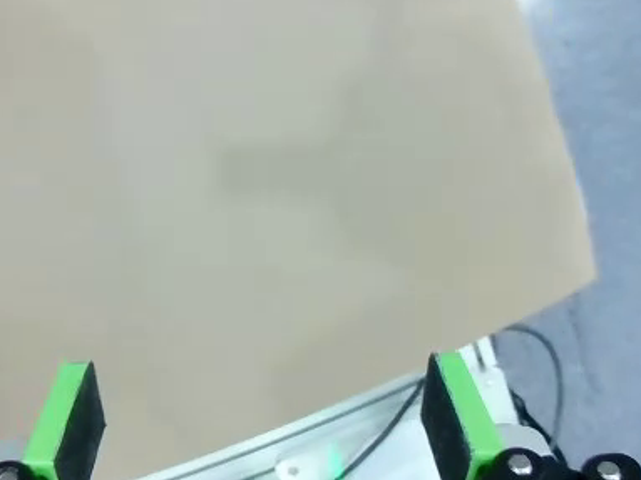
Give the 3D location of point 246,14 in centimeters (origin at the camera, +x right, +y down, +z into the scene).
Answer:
(-4.3, -13.6, 34.9)

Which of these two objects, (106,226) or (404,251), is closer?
(106,226)

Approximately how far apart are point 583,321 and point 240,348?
1.29m

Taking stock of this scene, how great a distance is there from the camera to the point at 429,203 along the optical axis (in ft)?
1.30

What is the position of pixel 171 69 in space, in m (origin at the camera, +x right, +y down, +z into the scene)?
(-0.089, -0.103, 0.351)

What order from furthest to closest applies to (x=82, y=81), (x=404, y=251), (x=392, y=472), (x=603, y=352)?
1. (x=603, y=352)
2. (x=392, y=472)
3. (x=404, y=251)
4. (x=82, y=81)

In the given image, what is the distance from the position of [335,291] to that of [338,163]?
0.279ft

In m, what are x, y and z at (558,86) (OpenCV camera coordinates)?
(0.555, -0.344, 1.306)

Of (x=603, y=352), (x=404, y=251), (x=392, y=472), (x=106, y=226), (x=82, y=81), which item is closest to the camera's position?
(x=82, y=81)

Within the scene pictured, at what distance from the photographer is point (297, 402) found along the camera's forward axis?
1.375 ft

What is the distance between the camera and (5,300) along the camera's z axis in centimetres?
37.2

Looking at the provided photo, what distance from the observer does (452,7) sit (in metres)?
0.36

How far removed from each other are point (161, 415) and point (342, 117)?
23.8 cm

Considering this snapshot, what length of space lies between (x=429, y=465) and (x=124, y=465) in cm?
27.3

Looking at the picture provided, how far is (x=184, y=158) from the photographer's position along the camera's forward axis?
1.200ft

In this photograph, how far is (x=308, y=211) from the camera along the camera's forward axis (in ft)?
1.26

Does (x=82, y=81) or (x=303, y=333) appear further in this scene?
(x=303, y=333)

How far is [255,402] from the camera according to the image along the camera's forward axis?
16.34 inches

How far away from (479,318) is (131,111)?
274mm

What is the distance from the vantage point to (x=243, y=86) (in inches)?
14.16

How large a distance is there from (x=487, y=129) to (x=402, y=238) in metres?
0.09

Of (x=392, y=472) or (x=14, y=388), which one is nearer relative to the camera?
(x=14, y=388)

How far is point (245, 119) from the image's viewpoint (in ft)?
1.20
